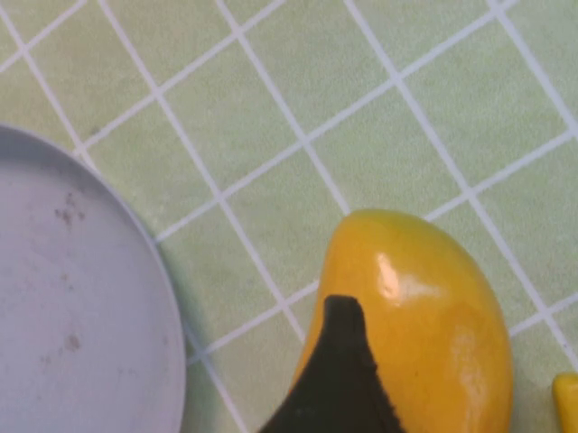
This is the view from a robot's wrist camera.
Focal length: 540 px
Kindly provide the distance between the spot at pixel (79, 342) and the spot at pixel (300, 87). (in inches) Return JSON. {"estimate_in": 4.9}
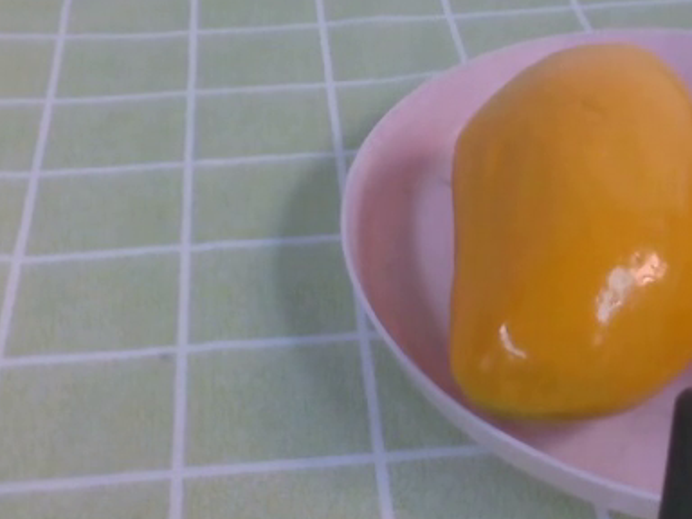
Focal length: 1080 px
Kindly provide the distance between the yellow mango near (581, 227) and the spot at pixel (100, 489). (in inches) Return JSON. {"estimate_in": 5.0}
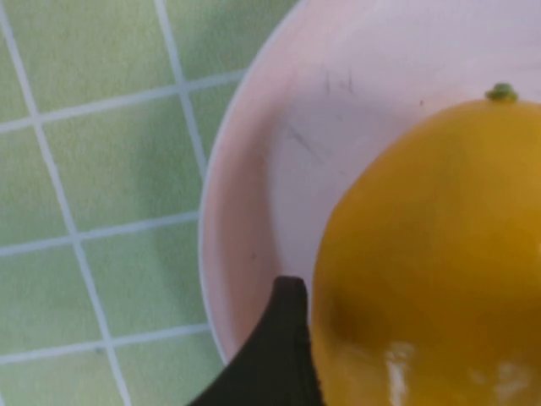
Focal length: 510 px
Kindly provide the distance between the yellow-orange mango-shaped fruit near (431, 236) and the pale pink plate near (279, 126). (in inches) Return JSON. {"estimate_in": 2.8}
